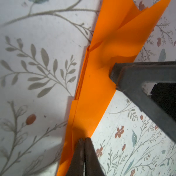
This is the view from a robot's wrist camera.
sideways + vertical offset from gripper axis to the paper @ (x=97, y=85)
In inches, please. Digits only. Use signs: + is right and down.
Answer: +0.5, -1.8
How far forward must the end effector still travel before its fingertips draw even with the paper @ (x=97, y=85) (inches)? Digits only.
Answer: 1.0
